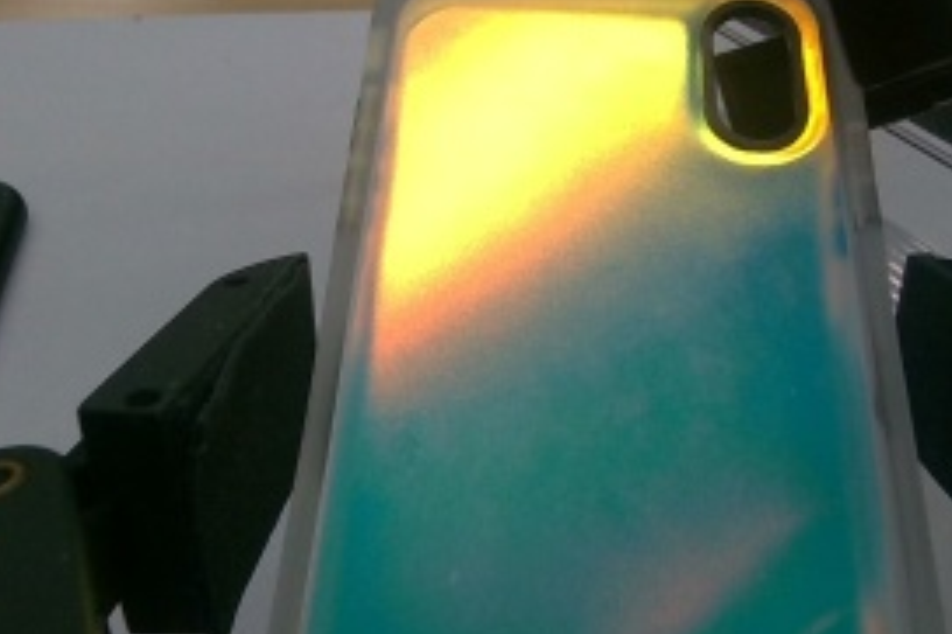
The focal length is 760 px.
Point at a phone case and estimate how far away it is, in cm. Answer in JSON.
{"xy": [603, 516], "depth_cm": 7.5}
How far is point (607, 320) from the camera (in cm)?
8.4
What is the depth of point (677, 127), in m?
0.095
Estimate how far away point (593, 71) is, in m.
0.100
